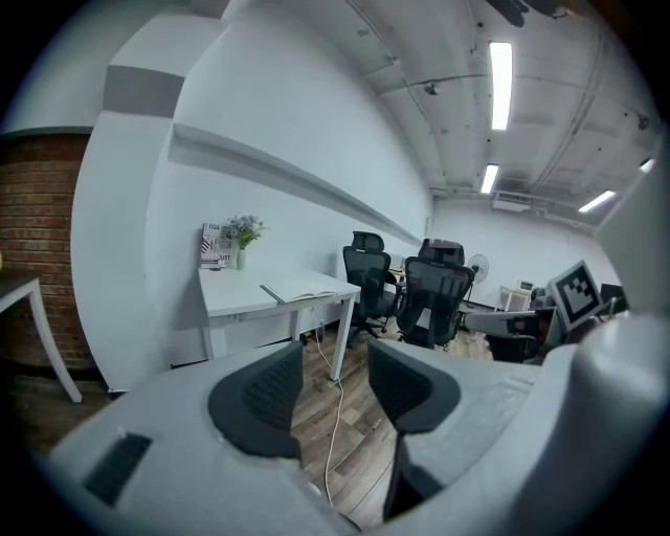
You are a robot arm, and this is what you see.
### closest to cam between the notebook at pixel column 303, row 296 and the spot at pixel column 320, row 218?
notebook at pixel column 303, row 296

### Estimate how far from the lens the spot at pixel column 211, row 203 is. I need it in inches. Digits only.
29.3

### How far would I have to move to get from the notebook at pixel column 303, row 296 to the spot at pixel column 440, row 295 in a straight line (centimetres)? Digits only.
102.2

